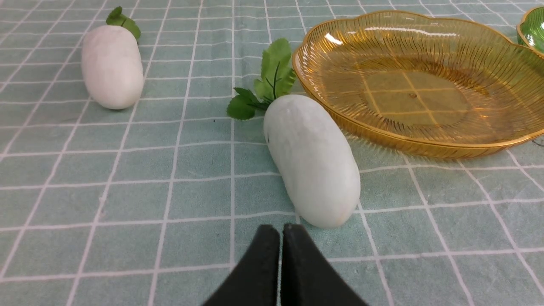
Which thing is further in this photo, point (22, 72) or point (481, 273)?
point (22, 72)

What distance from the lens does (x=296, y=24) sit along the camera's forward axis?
521 mm

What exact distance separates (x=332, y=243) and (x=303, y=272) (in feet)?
0.58

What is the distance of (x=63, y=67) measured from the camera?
431mm

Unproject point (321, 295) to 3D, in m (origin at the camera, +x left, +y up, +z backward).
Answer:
(-0.009, -0.028, -0.077)

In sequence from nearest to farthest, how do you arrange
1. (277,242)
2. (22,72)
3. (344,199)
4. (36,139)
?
(277,242) → (344,199) → (36,139) → (22,72)

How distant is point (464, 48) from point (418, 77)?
0.231 feet

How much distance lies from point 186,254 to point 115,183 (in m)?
0.09

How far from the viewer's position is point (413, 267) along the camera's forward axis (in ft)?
0.80

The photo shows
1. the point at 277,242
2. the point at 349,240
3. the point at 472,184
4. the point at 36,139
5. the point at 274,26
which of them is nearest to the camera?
the point at 277,242

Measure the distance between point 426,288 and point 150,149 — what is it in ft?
0.77

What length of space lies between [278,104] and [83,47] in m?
0.21

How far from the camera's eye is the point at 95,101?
0.38 meters

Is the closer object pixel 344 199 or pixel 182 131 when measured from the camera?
pixel 344 199

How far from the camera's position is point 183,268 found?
24.2 cm

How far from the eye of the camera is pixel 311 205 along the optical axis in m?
0.24

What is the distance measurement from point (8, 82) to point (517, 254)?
0.49 metres

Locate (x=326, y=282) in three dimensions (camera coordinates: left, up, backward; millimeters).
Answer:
(-11, -27, -82)

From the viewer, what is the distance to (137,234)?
26.1 centimetres

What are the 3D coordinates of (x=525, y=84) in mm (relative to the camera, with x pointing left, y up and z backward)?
(-247, 72, -377)

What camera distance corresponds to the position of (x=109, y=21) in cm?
49.3

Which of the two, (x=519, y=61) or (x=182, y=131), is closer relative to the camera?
(x=182, y=131)

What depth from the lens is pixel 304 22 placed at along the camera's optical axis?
52.6 cm
